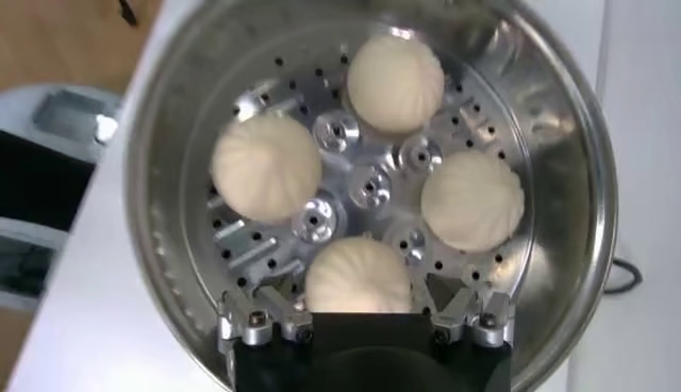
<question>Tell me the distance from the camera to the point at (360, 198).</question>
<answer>roughly 27.2 centimetres</answer>
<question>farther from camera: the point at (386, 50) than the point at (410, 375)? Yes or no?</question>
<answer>yes</answer>
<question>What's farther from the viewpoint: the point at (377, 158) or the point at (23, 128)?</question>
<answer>the point at (23, 128)</answer>
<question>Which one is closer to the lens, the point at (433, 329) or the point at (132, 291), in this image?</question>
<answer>the point at (433, 329)</answer>
